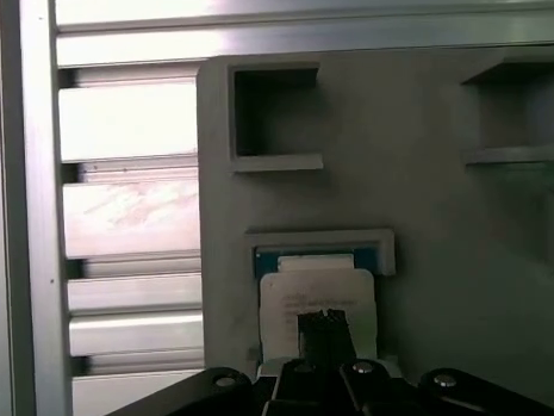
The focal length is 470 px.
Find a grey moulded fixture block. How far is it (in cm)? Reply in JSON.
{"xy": [528, 107], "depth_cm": 19.0}
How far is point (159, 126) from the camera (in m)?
0.198
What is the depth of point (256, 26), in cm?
20.0
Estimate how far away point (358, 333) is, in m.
0.174
